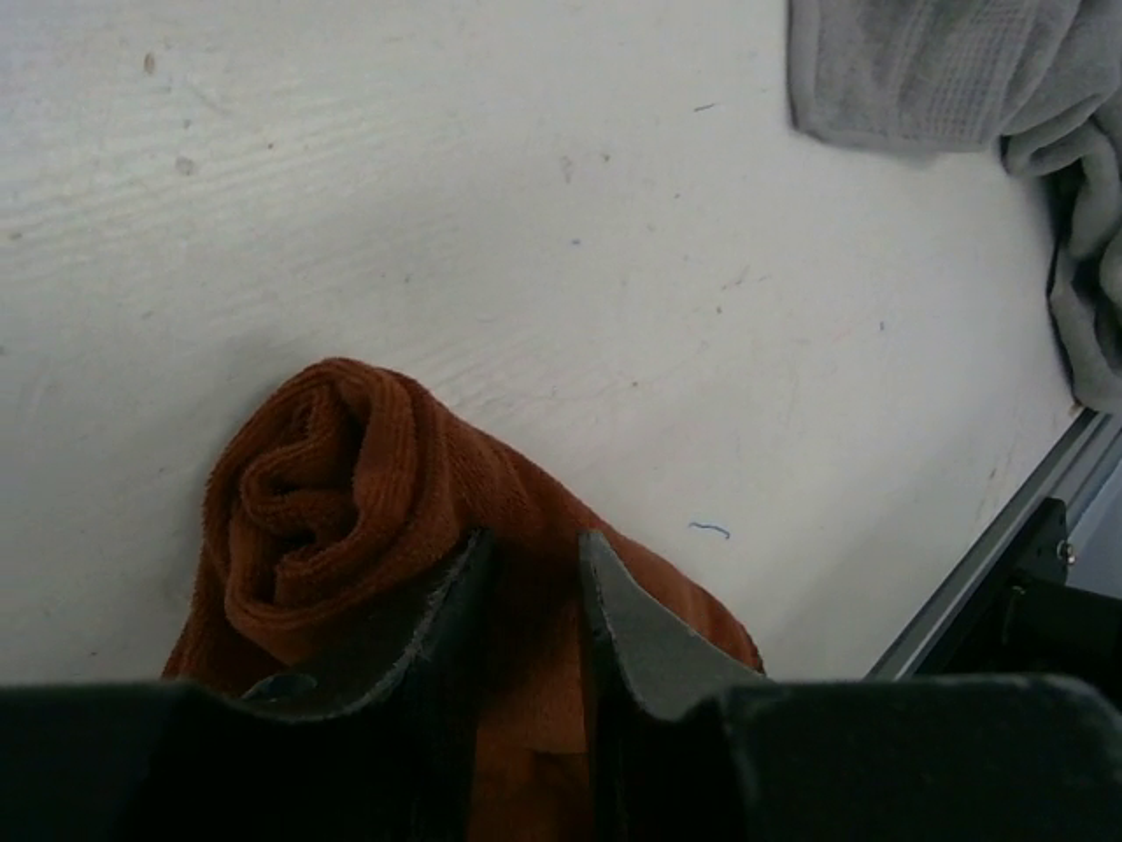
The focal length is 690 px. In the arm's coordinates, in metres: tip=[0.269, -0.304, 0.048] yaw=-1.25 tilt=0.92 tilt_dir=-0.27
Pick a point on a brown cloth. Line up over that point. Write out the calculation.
Brown cloth: pixel (353, 481)
Where the gripper would land: (534, 539)
Offset right in the image: about -0.037 m
Offset up in the image: about 0.016 m
Image right, in the arm's axes = (cos(yaw), sin(yaw)) = (cos(-1.25), sin(-1.25)) = (0.315, -0.949)
Image up, in the arm's axes = (-sin(yaw), cos(yaw)) = (0.949, 0.315)
Move = offset right * image right + offset up * image up = -0.037 * (0.315, -0.949) + 0.016 * (0.949, 0.315) = (0.004, 0.040) m
Target = tip + move = (0.269, -0.304) + (0.004, 0.040) = (0.273, -0.264) m
Distance to move = sqrt(0.004^2 + 0.040^2) = 0.040 m
Lined up to begin with (within 0.02 m)? 0.040 >= 0.02, so no
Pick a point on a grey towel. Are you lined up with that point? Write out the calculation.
Grey towel: pixel (889, 74)
Where the gripper would land: (534, 539)
Offset right in the image: about 0.195 m
Offset up in the image: about 0.151 m
Image right, in the arm's axes = (cos(yaw), sin(yaw)) = (cos(-1.25), sin(-1.25)) = (0.315, -0.949)
Image up, in the arm's axes = (-sin(yaw), cos(yaw)) = (0.949, 0.315)
Move = offset right * image right + offset up * image up = 0.195 * (0.315, -0.949) + 0.151 * (0.949, 0.315) = (0.205, -0.137) m
Target = tip + move = (0.269, -0.304) + (0.205, -0.137) = (0.474, -0.441) m
Distance to move = sqrt(0.205^2 + (-0.137)^2) = 0.247 m
Lined up (within 0.02 m)? 0.247 >= 0.02, so no
